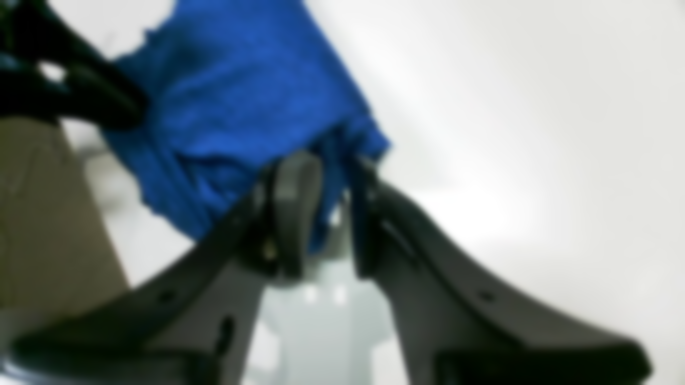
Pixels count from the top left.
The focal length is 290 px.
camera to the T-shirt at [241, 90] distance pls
183 mm.
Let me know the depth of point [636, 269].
159 mm.
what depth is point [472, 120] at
188 mm.
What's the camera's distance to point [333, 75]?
172 mm.
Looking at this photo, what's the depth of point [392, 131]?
199 mm.
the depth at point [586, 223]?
167 mm.
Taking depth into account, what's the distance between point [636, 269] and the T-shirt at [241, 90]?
250 mm.
